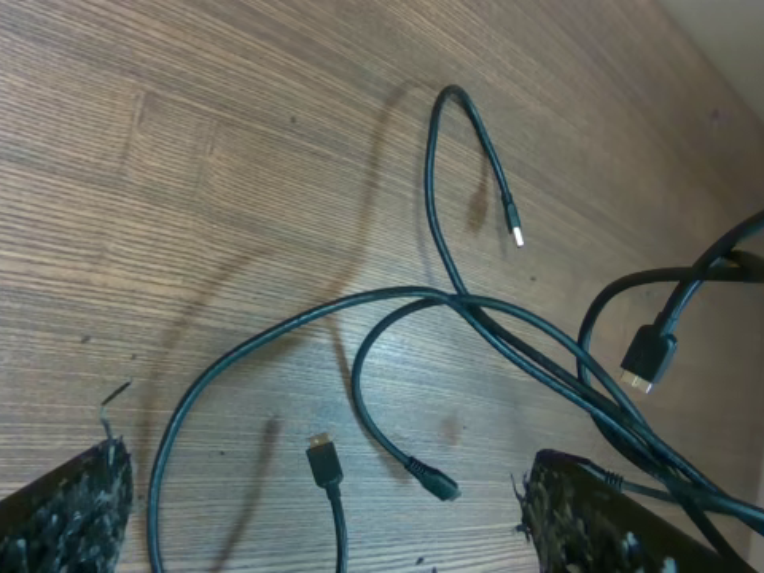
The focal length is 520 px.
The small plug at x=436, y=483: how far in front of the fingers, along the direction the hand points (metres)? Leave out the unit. 0.170
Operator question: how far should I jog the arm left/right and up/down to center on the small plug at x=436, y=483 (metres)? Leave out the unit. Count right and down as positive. [0.064, 0.184]
